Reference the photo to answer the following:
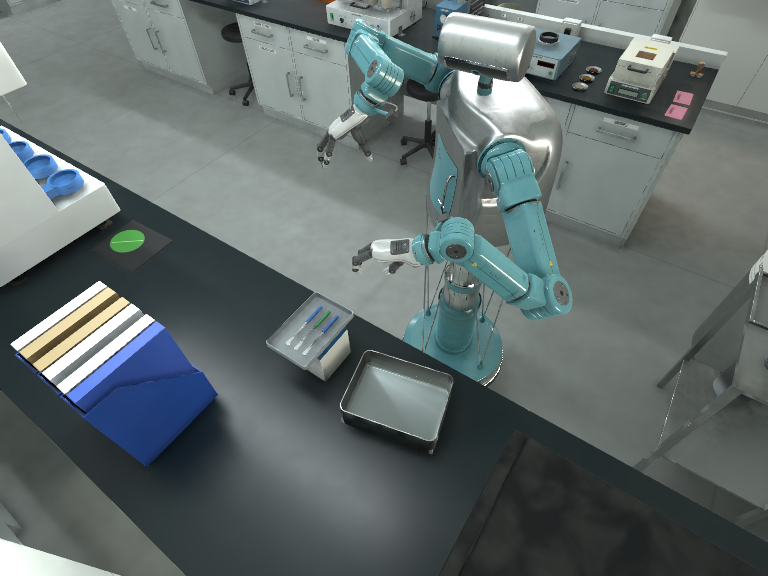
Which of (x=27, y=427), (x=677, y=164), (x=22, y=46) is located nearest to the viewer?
(x=27, y=427)

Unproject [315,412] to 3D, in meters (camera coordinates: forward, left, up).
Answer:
(1.224, 0.187, -0.340)

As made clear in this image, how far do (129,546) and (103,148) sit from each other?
3.097 metres

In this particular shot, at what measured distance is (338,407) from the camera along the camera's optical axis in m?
1.231

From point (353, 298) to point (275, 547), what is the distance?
1.635m

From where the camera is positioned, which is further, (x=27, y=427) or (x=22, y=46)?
(x=22, y=46)

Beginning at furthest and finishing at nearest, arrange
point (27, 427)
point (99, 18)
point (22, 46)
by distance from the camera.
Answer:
point (99, 18) → point (22, 46) → point (27, 427)

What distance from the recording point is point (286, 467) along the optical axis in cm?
113.1

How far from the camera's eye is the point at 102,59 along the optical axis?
470.2 cm

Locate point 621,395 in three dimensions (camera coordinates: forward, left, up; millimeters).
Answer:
(2142, -1135, -514)

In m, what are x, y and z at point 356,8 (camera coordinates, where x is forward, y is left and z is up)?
(2.825, 0.173, 1.761)

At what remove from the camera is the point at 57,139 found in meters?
3.725

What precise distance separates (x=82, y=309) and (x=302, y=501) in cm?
68.6

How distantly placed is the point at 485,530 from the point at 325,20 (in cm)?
332.3

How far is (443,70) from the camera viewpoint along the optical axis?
51.01 inches

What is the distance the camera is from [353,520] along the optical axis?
41.32 inches

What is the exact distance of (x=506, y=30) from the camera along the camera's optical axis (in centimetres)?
96.9

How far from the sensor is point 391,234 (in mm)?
2894

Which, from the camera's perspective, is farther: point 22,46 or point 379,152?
point 22,46

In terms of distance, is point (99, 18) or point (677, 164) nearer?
point (677, 164)

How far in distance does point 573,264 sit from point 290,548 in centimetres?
226.9

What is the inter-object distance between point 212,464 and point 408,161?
273.6 cm

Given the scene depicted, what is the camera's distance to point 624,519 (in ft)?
1.394
